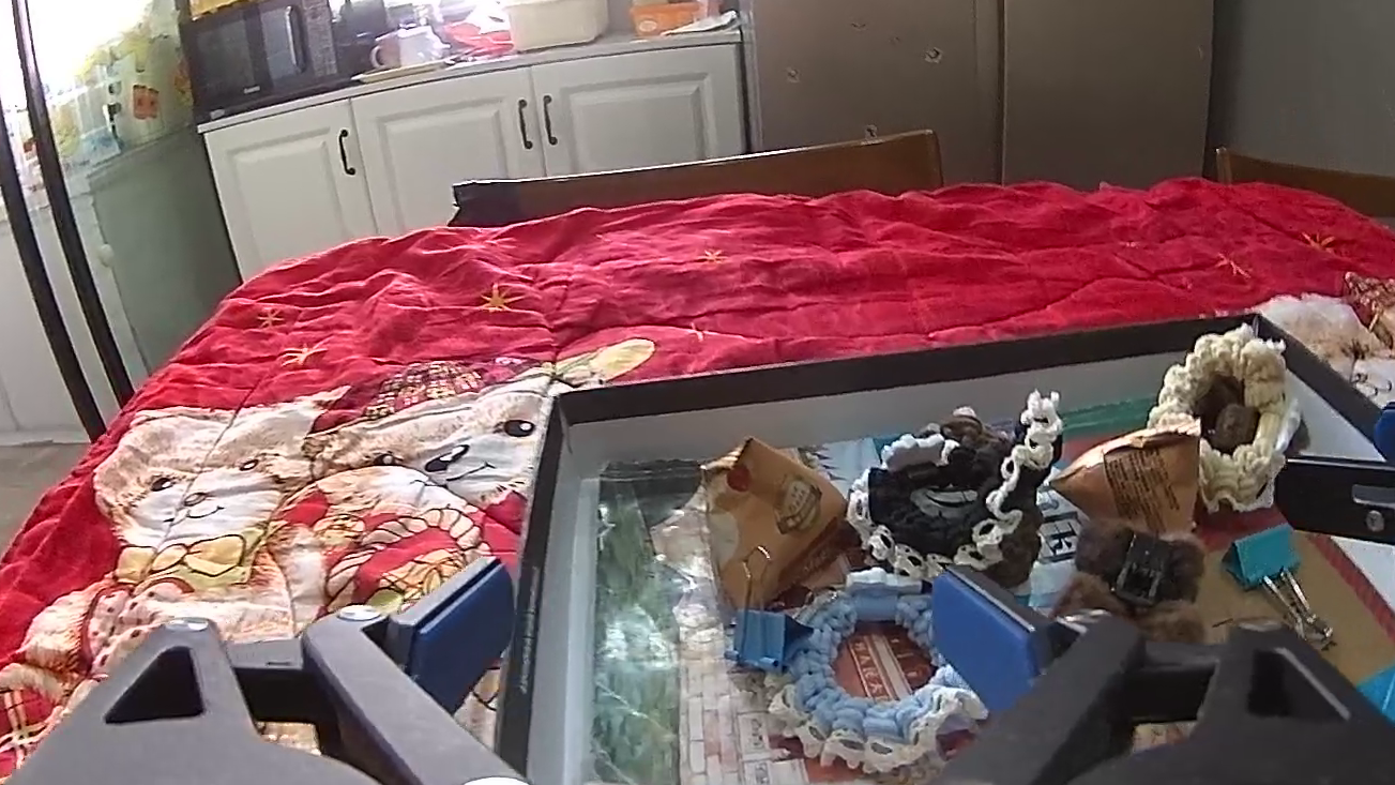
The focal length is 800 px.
Query: Splitting the picture with one vertical line so the brown fuzzy hair clip and the brown paper packet at [773, 516] land on different sides, which side gets the brown paper packet at [773, 516]: right or left?
A. right
B. left
Result: B
Query: Counting pixel rows from the top of the image, which of the cream scrunchie or the brown fuzzy hair clip has the higher row index?
A. the brown fuzzy hair clip
B. the cream scrunchie
Result: A
Query: To get the brown fuzzy hair clip sliding toward the brown paper packet at [773, 516], which side of it do I hit, right or left, camera view?
A. left
B. right
Result: B
Query: Pulling the cream scrunchie to centre it in the picture: is the leading edge its left or right side?
A. left
B. right
Result: A
